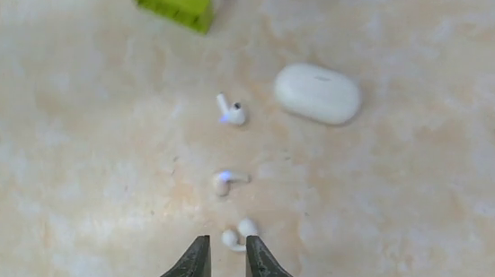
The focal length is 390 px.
Sighting down the gripper, is the white stemmed earbud at pixel <226, 177> within 42 mm of that line? (yes/no)
no
Quick check: fingertips to the white stemmed earbud at pixel <226, 177>, along the approach axis, how far?
around 124 mm
